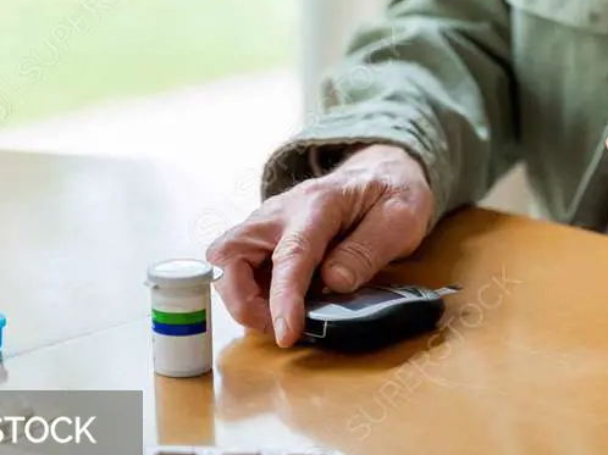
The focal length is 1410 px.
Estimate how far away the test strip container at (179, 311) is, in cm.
87.4
